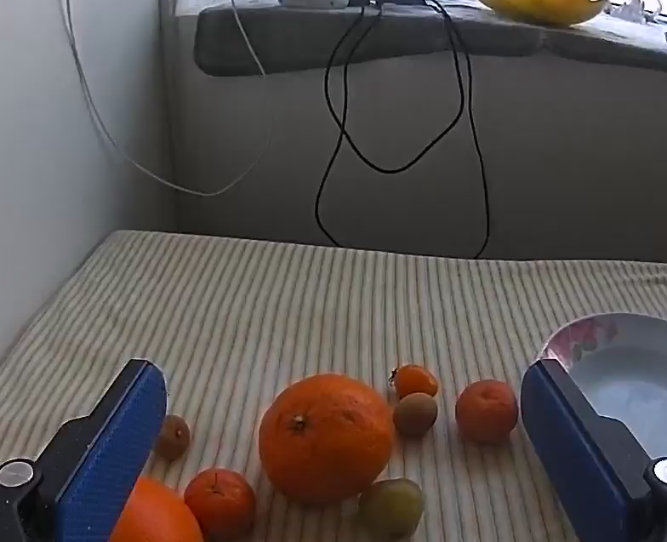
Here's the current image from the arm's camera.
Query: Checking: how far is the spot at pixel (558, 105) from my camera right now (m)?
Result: 0.572 m
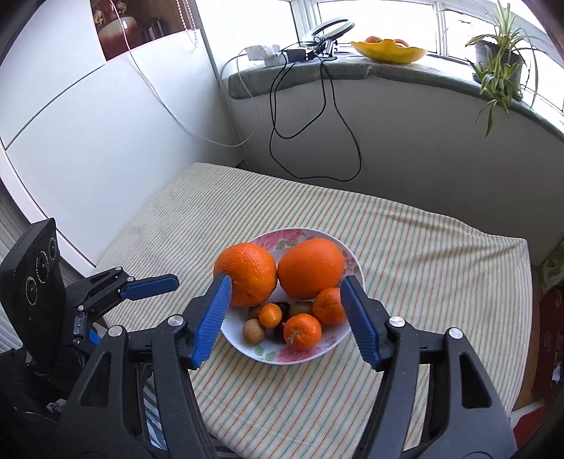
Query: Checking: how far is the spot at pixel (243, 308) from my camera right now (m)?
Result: 0.252 m
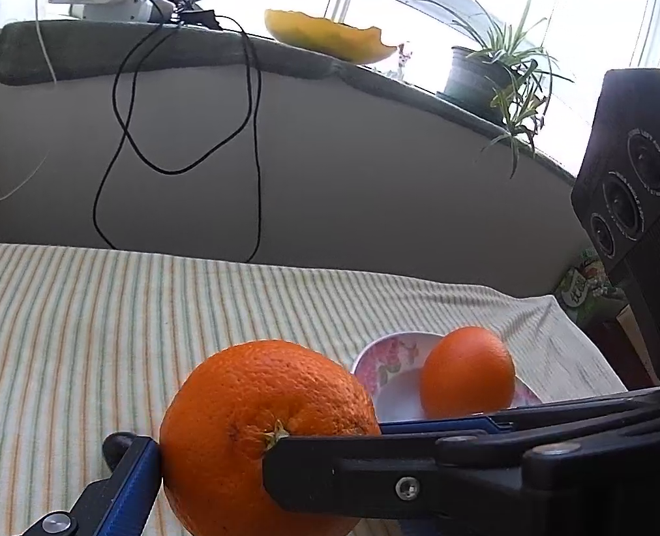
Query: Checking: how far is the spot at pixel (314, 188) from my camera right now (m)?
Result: 0.551 m
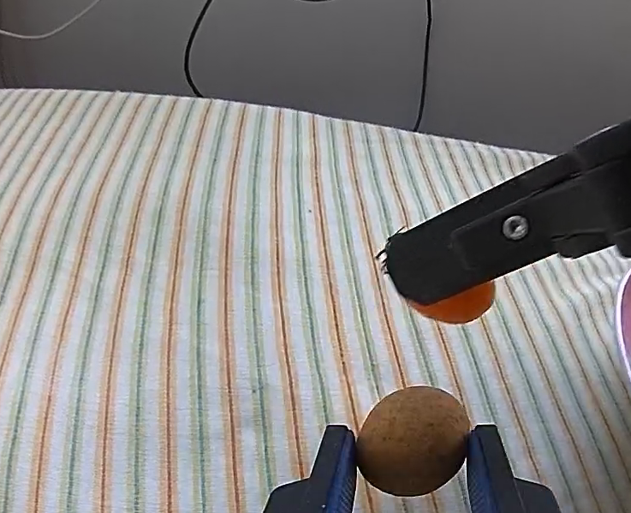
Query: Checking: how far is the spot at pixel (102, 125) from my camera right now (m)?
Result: 0.236 m
